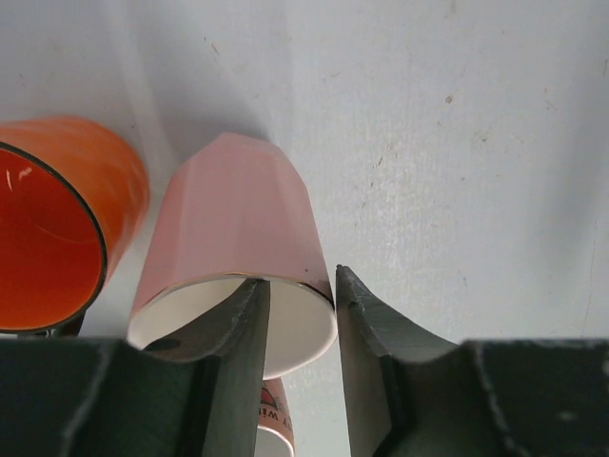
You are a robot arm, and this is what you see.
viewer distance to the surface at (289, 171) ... 216 millimeters
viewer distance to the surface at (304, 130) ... 229 millimeters
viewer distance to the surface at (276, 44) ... 208 millimeters
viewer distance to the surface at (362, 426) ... 91 millimeters
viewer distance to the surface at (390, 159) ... 244 millimeters
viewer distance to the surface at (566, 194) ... 271 millimeters
